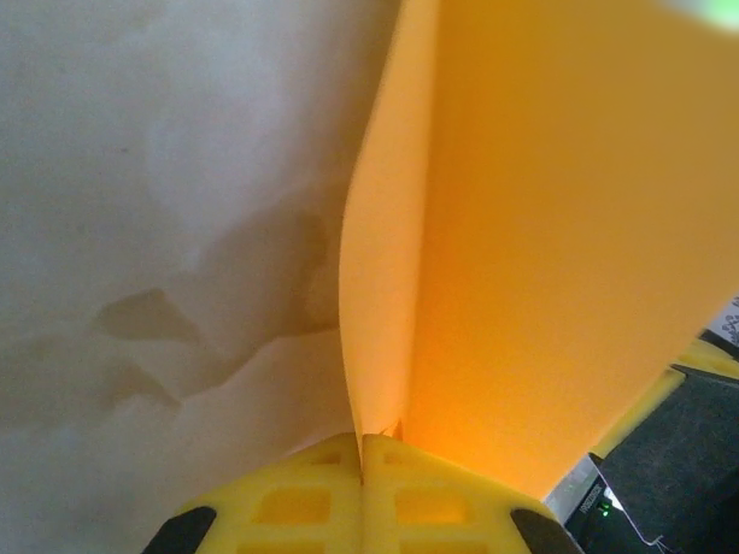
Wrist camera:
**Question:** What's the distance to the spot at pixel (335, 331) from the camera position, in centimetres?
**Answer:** 9.6 centimetres

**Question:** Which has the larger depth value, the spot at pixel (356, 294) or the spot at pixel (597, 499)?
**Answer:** the spot at pixel (597, 499)

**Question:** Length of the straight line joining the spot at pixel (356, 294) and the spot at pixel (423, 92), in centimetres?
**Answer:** 4.2 centimetres

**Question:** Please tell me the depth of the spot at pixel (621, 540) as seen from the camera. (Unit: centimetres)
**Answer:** 39.6 centimetres

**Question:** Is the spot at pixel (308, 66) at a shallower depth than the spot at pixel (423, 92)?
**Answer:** yes

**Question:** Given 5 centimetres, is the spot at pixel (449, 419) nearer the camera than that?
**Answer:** no

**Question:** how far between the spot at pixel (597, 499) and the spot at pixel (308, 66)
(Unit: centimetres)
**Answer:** 47.6 centimetres

